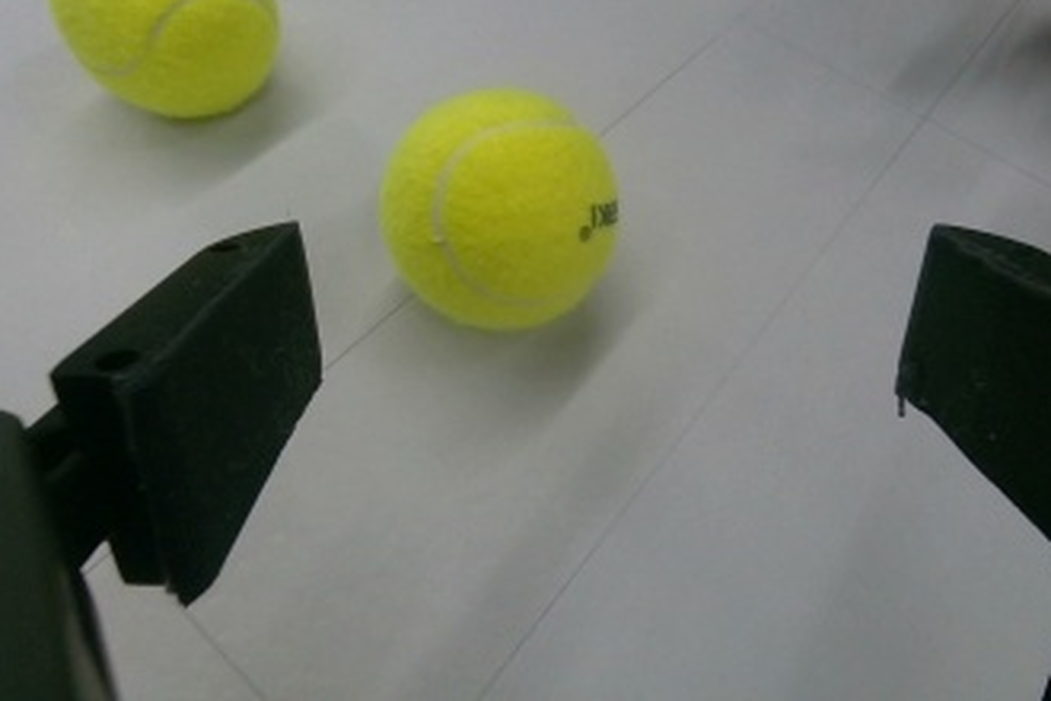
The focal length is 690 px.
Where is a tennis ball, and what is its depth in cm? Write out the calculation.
Pixel: (498, 202)
Edges: (498, 90), (498, 329)
Size in pixels = 329 - 90 = 239 px
Actual size ≈ 6.3 cm
Distance from the camera = focal length · actual size / size in pixels = 690 · 6.3 / 239 = 18.2 cm
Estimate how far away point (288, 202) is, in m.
0.23
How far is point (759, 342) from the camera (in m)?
0.22
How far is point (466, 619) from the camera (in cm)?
16.7
